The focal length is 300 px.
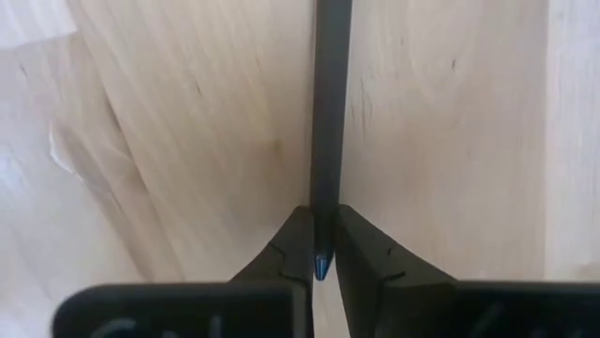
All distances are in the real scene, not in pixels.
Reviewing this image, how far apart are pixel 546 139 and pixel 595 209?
0.037 m

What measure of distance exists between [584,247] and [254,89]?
5.20 inches

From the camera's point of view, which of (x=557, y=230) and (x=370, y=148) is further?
(x=557, y=230)

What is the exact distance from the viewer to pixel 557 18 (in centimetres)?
8.7

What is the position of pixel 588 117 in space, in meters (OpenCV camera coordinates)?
(0.094, -0.016, 0.097)

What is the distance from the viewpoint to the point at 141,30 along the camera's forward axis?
73 millimetres

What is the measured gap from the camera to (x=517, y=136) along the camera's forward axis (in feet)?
0.313

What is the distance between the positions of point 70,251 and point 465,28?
0.419ft

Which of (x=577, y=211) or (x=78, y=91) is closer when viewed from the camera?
(x=78, y=91)

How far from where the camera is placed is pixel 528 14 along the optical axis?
0.280 ft

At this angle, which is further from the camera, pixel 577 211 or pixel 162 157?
pixel 577 211

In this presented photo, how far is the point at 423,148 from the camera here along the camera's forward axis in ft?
0.301

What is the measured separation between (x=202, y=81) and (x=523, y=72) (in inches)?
3.66

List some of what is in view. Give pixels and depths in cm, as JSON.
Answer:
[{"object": "black pen", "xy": [330, 103], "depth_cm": 8.0}]

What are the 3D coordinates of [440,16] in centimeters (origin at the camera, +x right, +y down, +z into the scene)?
(3.9, -4.1, 8.2)

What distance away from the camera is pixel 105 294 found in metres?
0.034

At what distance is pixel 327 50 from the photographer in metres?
0.077

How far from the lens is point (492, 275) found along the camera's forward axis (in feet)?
0.358
